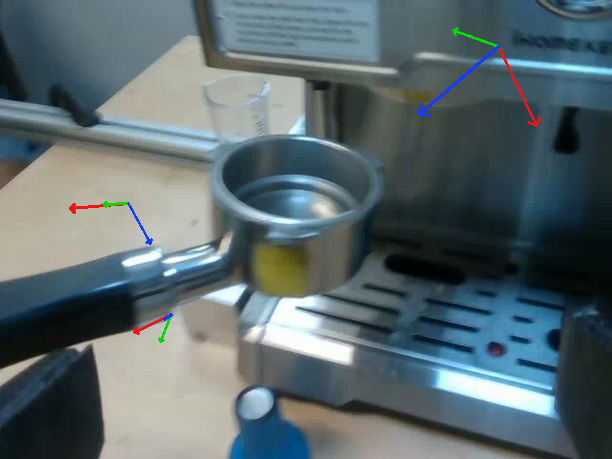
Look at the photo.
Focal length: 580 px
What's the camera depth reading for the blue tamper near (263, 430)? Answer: about 31 cm
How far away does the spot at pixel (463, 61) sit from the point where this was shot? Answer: about 22 cm
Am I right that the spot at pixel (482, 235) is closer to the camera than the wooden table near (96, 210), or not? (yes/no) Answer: yes
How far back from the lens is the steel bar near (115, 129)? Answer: about 61 cm
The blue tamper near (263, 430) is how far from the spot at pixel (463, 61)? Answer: about 21 cm
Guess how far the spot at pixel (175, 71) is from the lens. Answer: about 76 cm
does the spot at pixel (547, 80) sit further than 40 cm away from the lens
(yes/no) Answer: no
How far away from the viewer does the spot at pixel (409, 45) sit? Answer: about 23 cm
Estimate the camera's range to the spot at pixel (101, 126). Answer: about 62 cm
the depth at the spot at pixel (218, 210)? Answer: about 19 cm
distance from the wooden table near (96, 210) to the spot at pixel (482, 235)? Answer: about 36 cm
